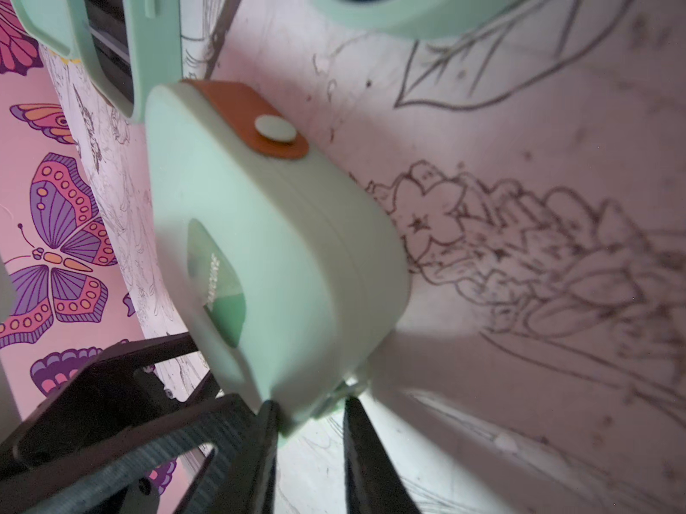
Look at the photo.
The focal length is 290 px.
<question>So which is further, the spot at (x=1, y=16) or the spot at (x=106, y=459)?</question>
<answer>the spot at (x=1, y=16)</answer>
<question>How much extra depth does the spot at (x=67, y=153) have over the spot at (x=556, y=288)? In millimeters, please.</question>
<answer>about 364 millimetres</answer>
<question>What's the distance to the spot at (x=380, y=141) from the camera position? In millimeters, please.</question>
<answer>about 72 millimetres</answer>
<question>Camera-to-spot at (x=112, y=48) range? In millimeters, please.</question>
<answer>about 131 millimetres</answer>
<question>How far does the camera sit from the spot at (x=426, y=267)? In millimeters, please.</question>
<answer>about 75 millimetres</answer>
